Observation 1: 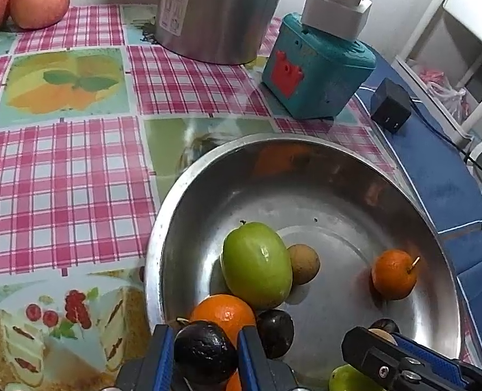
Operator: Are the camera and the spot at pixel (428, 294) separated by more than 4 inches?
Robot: yes
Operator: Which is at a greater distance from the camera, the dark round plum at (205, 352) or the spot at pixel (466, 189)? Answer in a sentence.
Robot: The spot at pixel (466, 189) sits farther back.
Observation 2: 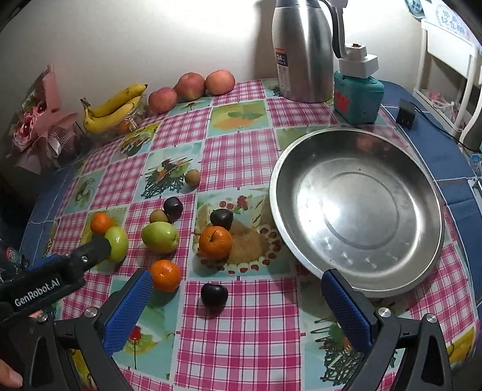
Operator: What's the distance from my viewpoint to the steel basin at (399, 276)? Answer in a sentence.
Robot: The steel basin at (399, 276) sits about 5.7 inches away.
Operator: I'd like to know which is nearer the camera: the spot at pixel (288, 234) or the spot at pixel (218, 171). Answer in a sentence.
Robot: I'd say the spot at pixel (288, 234).
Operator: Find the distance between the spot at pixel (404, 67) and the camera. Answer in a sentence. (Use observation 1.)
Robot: The depth is 21.8 inches.
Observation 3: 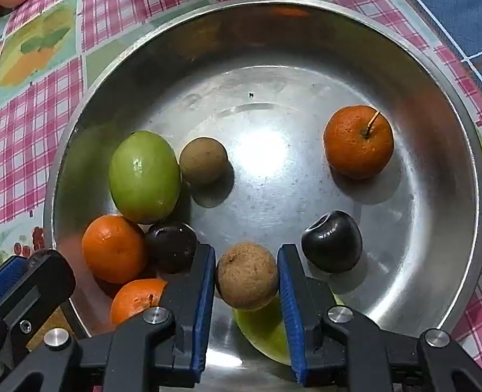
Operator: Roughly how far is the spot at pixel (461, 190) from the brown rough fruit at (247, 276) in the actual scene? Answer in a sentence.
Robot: It's about 4.2 inches.
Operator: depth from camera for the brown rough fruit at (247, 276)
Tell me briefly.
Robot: About 4.3 inches from the camera.
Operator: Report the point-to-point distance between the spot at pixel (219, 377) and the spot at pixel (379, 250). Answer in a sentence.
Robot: They're about 4.0 inches apart.
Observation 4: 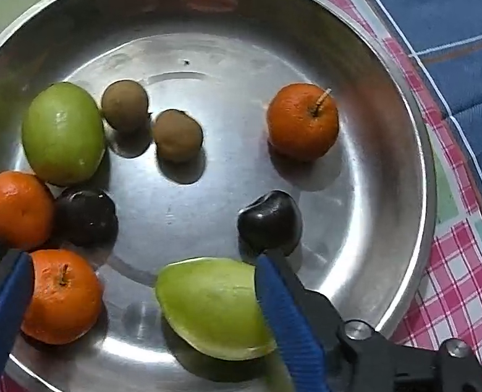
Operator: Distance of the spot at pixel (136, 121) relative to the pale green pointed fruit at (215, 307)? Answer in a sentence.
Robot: That's roughly 3.5 inches.
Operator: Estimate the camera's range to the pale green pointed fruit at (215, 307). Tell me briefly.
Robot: Approximately 5.1 inches.
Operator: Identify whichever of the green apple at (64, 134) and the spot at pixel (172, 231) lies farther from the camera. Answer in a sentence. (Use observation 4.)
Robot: The spot at pixel (172, 231), it's more distant.
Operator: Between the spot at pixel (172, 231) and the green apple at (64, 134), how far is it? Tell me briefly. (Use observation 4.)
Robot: roughly 2.5 inches
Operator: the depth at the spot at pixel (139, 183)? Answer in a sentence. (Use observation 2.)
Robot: Its depth is about 12.4 inches.
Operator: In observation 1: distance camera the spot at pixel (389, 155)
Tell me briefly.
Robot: Roughly 13.1 inches.
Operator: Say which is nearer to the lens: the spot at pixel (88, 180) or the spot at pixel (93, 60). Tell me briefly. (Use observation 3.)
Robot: The spot at pixel (88, 180).
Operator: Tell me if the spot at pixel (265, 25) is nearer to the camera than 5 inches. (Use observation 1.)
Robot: no
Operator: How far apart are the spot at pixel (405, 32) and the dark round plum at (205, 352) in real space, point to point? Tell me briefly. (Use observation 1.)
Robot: About 27.1 inches apart.
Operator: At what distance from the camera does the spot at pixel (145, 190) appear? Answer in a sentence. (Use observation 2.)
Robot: It's 11.8 inches away.
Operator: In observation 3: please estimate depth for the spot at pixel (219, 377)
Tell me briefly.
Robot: About 5.6 inches.
